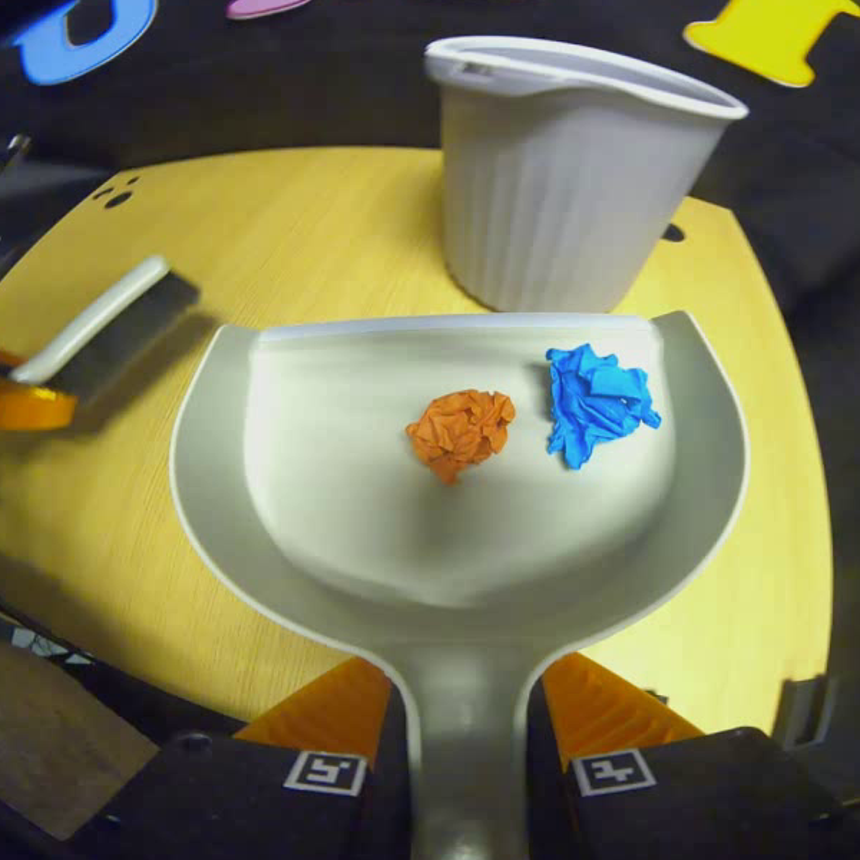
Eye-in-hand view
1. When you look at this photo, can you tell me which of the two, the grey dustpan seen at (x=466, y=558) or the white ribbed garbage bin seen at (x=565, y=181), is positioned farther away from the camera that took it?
the white ribbed garbage bin
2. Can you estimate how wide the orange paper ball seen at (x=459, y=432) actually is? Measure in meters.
about 0.046 m
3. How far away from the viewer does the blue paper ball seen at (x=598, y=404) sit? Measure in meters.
about 0.177 m
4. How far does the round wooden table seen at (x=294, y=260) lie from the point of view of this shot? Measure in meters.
about 0.335 m
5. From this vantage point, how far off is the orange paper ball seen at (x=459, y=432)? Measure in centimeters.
about 18.2 cm
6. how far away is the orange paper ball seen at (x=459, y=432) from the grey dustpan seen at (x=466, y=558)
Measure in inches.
about 2.2 in
